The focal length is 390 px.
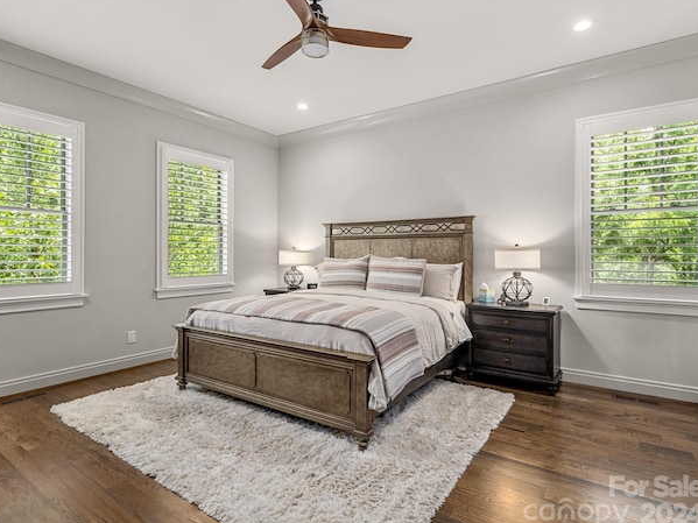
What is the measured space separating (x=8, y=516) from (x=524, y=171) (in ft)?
14.7

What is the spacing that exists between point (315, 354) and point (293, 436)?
54 cm

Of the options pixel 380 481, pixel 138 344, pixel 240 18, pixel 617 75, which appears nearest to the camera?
pixel 380 481

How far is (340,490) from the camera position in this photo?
6.44 feet

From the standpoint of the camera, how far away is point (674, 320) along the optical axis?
3198 millimetres

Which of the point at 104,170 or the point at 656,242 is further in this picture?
the point at 104,170

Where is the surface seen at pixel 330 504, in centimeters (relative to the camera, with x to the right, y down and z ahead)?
(-9, 116, 185)

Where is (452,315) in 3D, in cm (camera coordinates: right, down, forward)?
(93, 48, 349)

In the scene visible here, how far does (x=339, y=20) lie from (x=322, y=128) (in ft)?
7.91

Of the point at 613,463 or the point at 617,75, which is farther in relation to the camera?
the point at 617,75

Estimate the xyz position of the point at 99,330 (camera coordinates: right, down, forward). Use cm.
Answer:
(-248, 69, 393)

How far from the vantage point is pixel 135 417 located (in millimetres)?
2845

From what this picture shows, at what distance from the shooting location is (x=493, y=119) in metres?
4.11

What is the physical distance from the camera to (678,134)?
319 cm

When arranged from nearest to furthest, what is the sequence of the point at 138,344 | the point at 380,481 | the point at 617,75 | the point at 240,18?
the point at 380,481 → the point at 240,18 → the point at 617,75 → the point at 138,344

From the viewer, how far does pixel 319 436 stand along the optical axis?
2533mm

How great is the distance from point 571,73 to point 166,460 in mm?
4469

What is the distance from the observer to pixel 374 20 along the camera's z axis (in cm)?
292

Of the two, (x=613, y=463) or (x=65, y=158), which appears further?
(x=65, y=158)

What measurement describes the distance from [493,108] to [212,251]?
12.2 feet

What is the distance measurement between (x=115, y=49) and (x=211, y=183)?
1.83 metres

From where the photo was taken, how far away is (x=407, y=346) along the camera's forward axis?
8.97 ft

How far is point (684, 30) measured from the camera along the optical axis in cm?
300
